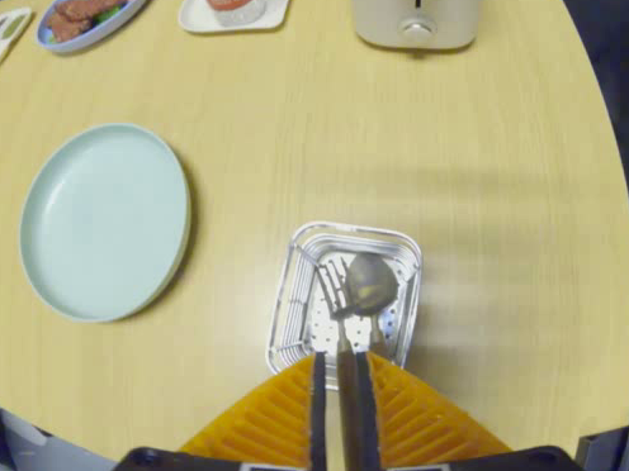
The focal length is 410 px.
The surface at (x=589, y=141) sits 31 cm from the camera.
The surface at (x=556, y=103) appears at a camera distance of 32 cm.
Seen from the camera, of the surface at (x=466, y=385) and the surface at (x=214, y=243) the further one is the surface at (x=214, y=243).
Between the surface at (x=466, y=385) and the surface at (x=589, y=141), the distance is 27 cm.
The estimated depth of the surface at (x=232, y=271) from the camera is 33 cm.
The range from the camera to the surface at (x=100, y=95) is 41 cm.
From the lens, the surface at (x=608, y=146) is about 30 cm away.
